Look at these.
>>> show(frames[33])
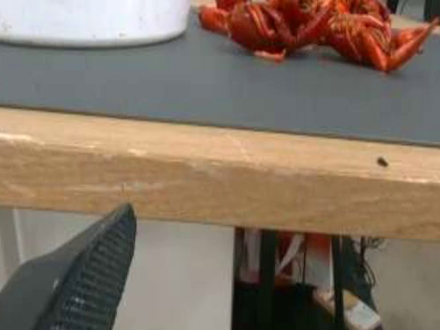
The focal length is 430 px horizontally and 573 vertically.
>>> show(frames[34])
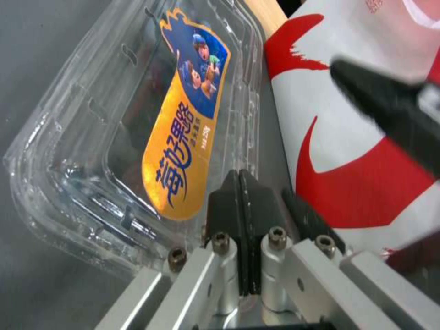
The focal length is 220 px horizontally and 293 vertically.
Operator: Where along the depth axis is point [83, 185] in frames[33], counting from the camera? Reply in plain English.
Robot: 17.3 cm or so.
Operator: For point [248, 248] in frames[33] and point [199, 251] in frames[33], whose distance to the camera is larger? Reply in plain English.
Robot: That would be point [248, 248] in frames[33].
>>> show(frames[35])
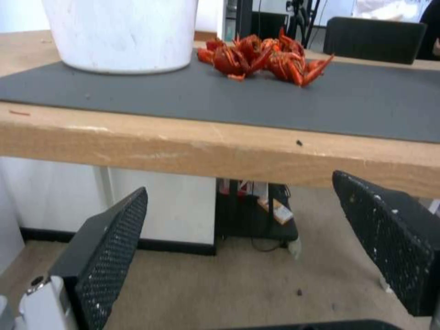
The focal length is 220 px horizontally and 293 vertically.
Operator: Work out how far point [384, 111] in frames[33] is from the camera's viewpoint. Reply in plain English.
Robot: I'd say 22.8 cm.
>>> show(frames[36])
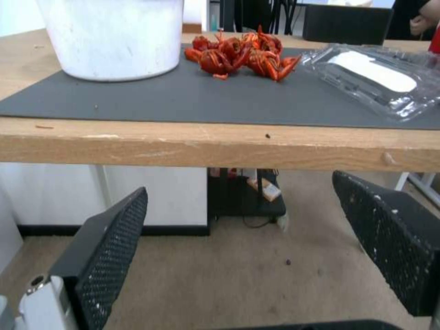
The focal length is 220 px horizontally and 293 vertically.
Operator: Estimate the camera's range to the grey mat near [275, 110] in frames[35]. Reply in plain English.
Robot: 21.4 cm.
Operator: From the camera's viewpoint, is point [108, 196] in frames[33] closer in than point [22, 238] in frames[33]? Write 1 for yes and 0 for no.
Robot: 1
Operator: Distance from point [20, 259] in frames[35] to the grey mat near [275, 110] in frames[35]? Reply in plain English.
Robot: Roughly 132.8 cm in a straight line.
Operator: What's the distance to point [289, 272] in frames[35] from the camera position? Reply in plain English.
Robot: Close to 104.0 cm.
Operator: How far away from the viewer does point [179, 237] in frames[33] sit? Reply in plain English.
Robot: 95.3 cm.
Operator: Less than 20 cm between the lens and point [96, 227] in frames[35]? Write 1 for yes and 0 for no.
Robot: 1
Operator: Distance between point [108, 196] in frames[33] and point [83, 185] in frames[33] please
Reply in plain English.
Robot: Roughly 1.0 cm in a straight line.
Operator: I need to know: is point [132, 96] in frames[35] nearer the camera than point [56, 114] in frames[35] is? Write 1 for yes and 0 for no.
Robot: 0
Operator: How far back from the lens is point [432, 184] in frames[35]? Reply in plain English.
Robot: Maybe 15.9 cm.
